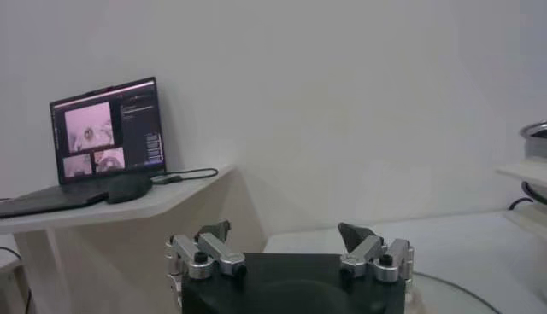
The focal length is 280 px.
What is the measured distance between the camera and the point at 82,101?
77.0cm

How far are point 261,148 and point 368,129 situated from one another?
26.4 centimetres

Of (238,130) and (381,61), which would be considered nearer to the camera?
(381,61)

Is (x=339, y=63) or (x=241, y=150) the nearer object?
(x=339, y=63)

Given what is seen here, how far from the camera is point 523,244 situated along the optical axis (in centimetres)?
48.9

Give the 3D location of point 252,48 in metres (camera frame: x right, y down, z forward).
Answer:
(-0.051, -0.277, 0.687)

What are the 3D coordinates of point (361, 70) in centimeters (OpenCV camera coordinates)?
(20.4, -21.1, 64.9)

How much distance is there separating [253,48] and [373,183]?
43.8 centimetres

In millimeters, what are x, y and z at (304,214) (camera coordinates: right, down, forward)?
(79, 134, 716)

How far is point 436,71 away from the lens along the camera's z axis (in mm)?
622

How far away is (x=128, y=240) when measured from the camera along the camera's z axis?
82.1 cm

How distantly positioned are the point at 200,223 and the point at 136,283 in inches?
11.50

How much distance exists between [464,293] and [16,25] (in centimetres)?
122.6

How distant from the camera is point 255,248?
2.460 ft

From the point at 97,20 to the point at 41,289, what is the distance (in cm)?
80.7

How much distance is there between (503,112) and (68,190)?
38.81 inches

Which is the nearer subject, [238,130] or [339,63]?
[339,63]

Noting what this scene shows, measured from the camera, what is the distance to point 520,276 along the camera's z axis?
41.0 centimetres

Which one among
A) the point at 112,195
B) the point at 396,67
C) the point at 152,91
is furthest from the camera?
the point at 152,91

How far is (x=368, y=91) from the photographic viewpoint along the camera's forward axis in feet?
2.140

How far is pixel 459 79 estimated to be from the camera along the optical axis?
61.6 centimetres

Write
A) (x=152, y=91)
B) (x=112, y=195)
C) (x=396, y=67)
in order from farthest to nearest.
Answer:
(x=152, y=91) > (x=396, y=67) > (x=112, y=195)

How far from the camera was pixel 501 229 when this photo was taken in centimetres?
54.7
